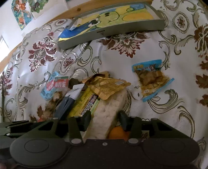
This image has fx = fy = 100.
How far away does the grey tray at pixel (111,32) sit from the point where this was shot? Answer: 23.7cm, roughly.
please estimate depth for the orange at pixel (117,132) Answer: Maybe 12.2cm.
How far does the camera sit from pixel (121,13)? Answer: I'd estimate 31.6cm.
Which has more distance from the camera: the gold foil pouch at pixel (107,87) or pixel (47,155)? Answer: That would be the gold foil pouch at pixel (107,87).
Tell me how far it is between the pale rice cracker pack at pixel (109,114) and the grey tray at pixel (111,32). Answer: Just about 21.7cm.
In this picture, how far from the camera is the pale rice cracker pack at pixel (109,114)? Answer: Estimated at 14.2cm.
